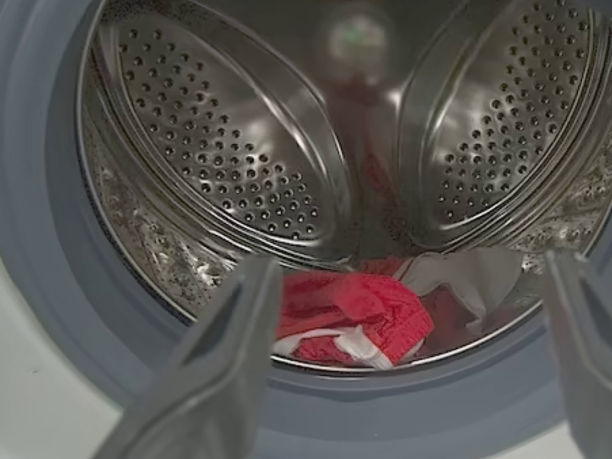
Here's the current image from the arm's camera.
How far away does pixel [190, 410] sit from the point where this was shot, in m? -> About 0.085 m
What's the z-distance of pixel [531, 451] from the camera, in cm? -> About 37.2 cm
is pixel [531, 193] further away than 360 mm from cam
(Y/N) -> Y
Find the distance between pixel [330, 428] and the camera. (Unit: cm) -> About 39.0 cm
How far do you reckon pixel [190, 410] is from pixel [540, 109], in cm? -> About 65.4 cm
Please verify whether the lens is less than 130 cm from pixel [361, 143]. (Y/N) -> Y
